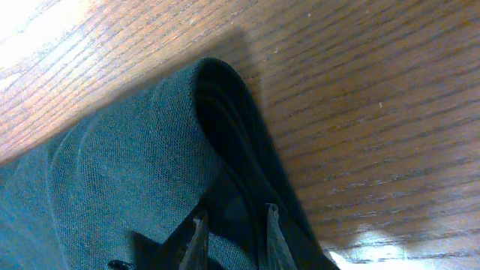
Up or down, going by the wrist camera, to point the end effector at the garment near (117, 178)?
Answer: Head up to aim at the garment.
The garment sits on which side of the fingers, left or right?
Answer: Going by the photo, left.
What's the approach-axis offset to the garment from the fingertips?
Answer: Around 13 mm forward.
